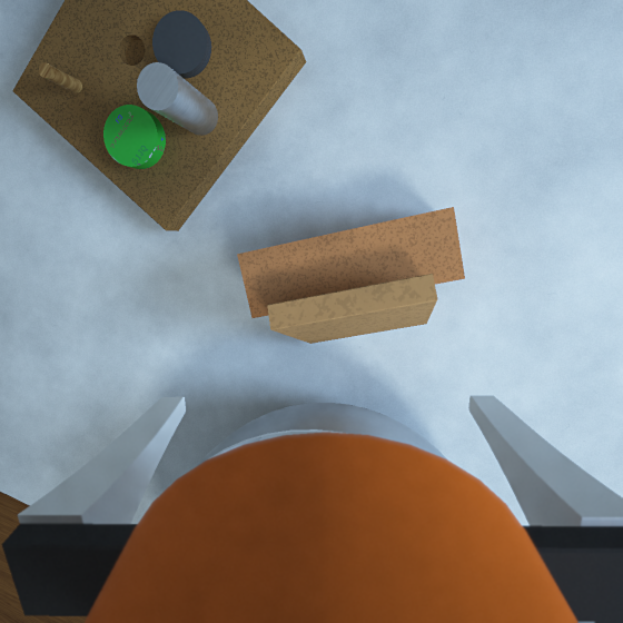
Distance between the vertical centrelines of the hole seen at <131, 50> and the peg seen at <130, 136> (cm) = 5.7
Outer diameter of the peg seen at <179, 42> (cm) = 3.7
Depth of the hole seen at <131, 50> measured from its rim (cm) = 0.7
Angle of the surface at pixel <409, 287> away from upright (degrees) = 71
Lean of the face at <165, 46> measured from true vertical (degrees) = 90
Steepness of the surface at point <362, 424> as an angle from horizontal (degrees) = 88
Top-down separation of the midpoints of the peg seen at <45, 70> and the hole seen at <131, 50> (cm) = 4.8
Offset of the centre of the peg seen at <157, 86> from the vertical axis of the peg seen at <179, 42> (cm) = 4.4
